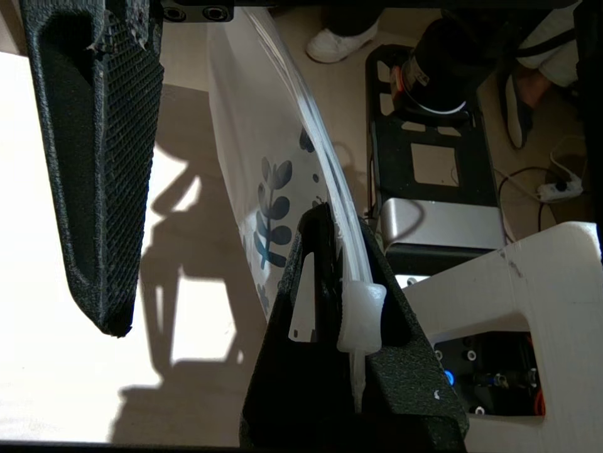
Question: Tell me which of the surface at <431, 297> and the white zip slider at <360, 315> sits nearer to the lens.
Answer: The white zip slider at <360, 315>.

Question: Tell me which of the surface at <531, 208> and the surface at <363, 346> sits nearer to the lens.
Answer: The surface at <363, 346>.

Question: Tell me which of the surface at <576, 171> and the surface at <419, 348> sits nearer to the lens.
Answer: The surface at <419, 348>.

